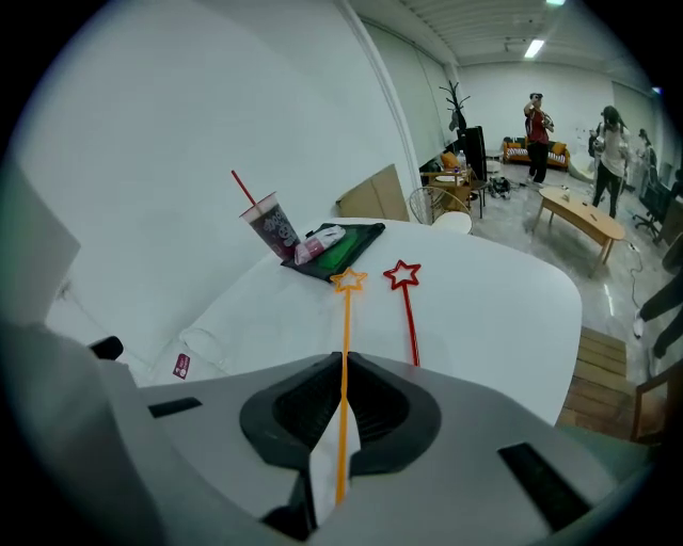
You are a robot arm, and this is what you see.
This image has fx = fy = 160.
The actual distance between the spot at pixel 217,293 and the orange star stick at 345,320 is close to 57.3 cm.
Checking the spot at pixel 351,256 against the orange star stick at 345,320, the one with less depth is the orange star stick at 345,320.
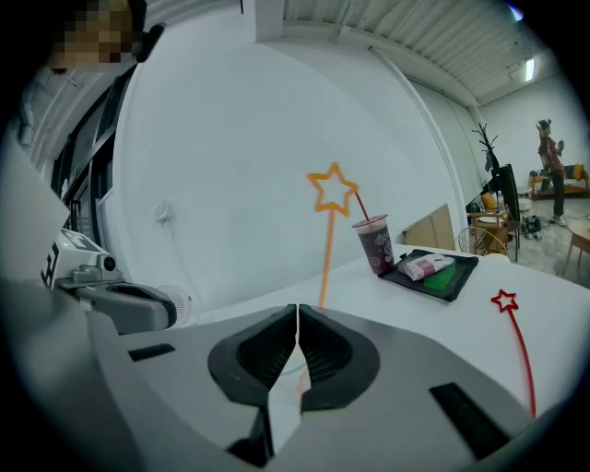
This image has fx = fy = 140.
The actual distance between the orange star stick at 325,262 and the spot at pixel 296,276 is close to 14.5 cm.
